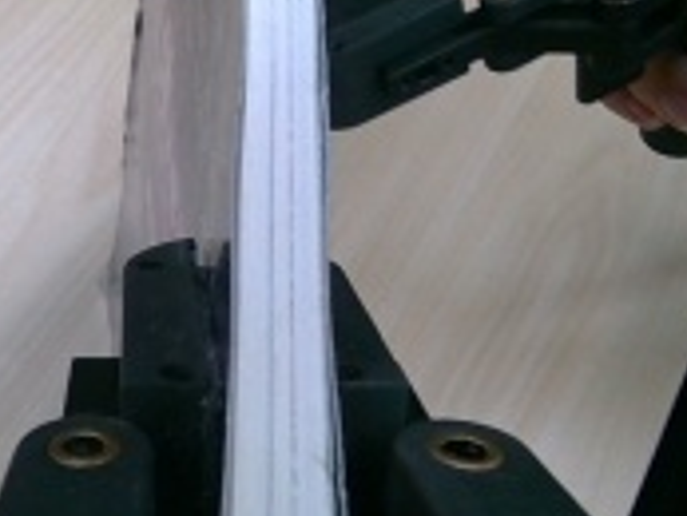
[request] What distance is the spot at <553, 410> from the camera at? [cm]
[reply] 35.9 cm
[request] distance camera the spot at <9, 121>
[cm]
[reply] 35.7 cm
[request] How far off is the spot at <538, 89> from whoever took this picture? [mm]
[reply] 432 mm
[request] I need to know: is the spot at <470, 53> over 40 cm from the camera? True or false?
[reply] False
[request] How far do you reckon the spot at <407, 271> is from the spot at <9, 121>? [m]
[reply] 0.182 m
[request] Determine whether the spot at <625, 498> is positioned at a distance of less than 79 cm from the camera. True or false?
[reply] True
